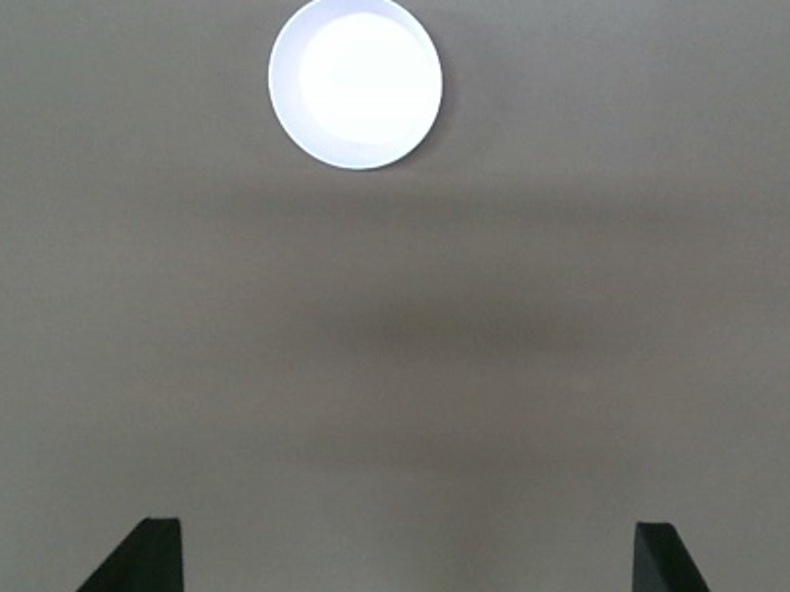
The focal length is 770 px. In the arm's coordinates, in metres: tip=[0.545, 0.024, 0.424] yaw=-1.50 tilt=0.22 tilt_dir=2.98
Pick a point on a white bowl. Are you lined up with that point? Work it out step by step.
White bowl: at (358, 83)
Where the gripper would land: (474, 159)
Gap right in the picture ≈ -0.085 m
Gap up in the picture ≈ 0.058 m
Picture right, in the arm's axes = (cos(yaw), sin(yaw)) = (cos(-1.50), sin(-1.50)) = (0.071, -0.997)
Picture up, in the arm's axes = (-sin(yaw), cos(yaw)) = (0.997, 0.071)
Move = gap right · picture right + gap up · picture up = -0.085 · (0.071, -0.997) + 0.058 · (0.997, 0.071) = (0.052, 0.089) m
Target = tip + move = (0.545, 0.024) + (0.052, 0.089) = (0.597, 0.113) m
Length of the move = √(0.052² + 0.089²) = 0.103 m
Lined up (within 0.02 m)? 0.103 ≥ 0.02, so no
